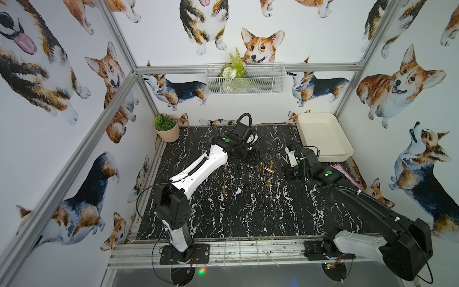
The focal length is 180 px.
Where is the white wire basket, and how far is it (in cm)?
(227, 78), 85.9 cm
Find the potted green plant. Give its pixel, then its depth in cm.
(167, 126), 105.1 cm
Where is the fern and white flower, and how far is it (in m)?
(233, 71), 0.829 m
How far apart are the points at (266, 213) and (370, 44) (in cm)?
96.6
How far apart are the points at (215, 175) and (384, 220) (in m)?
0.750
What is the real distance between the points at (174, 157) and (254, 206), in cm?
55.9
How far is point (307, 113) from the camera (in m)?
1.211
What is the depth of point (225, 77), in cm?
85.8
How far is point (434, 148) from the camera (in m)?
0.629
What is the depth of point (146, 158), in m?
1.061
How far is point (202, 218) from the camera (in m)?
0.854
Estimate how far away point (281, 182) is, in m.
0.970
